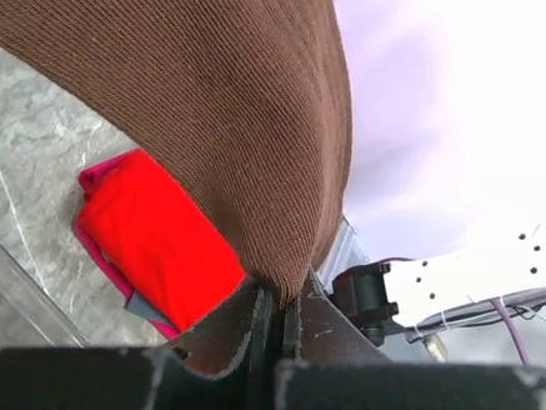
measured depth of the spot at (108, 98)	11.3 centimeters
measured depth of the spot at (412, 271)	51.1 centimeters
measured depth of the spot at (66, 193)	43.9 centimeters
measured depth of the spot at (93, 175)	44.8 centimeters
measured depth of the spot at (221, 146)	11.9 centimeters
